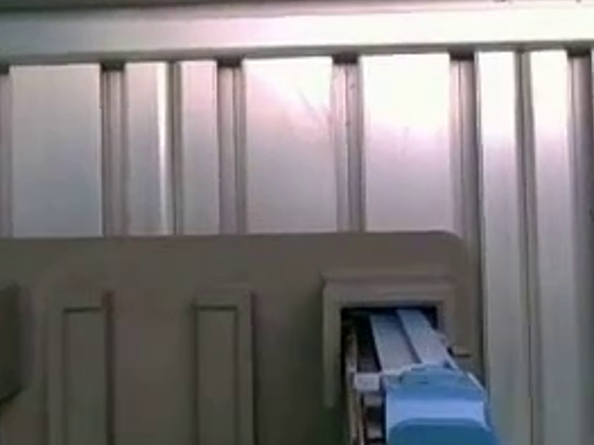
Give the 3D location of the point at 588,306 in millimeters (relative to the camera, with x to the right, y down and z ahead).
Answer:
(98, 28, 299)

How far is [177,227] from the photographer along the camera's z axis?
30.4 cm

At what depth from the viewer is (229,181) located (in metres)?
0.304

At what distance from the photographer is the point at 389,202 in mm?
300

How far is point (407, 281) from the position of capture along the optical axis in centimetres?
28.7

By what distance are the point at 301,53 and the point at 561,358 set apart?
5.31 inches

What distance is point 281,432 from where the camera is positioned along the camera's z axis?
296 mm

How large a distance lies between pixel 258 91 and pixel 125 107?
1.79 inches

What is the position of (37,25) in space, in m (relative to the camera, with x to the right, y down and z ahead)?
(-0.088, -0.067, 0.305)

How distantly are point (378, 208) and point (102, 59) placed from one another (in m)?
0.106

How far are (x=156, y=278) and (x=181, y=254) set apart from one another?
0.011 m

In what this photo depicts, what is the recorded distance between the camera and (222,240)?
297 millimetres

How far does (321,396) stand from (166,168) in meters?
0.091

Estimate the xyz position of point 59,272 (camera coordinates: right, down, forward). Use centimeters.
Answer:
(-7.7, 1.6, 29.9)

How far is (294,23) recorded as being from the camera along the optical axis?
30.0cm

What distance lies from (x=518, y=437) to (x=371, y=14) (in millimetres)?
150

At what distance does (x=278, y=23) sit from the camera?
300 millimetres

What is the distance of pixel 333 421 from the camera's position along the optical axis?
0.294 meters
